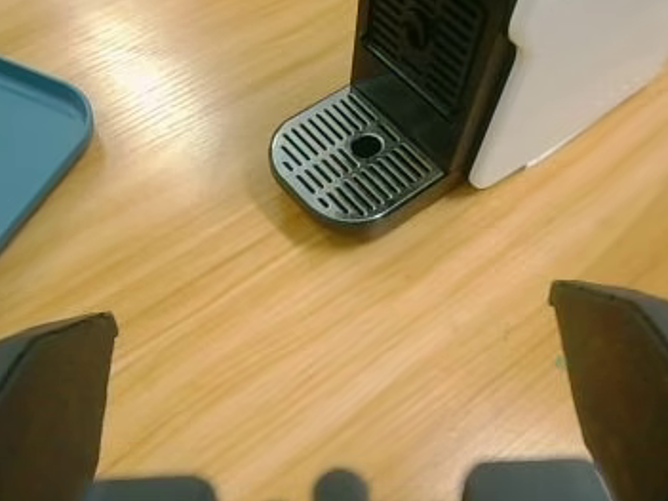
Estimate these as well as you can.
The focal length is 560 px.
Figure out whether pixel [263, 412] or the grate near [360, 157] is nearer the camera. pixel [263, 412]
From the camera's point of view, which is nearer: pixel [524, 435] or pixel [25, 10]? pixel [524, 435]
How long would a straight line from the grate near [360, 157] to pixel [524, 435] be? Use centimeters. 17.2 centimeters
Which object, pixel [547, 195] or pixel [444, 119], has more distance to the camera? pixel [547, 195]
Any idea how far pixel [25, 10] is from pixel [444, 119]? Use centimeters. 29.7 centimeters
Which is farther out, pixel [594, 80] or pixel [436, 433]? pixel [594, 80]
